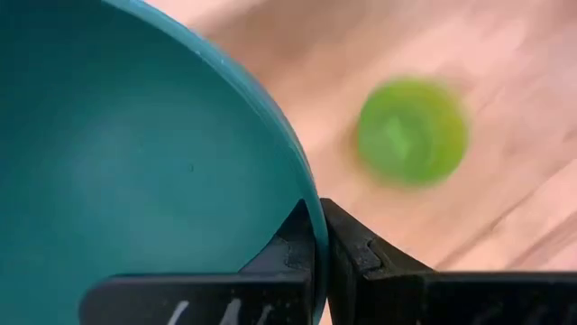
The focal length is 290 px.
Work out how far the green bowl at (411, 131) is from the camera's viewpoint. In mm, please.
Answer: 352mm
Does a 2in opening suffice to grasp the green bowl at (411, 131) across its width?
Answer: no
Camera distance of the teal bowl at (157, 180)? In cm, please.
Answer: 13.0cm
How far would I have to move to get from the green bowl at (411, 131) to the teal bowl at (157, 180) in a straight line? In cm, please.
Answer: 30.6cm
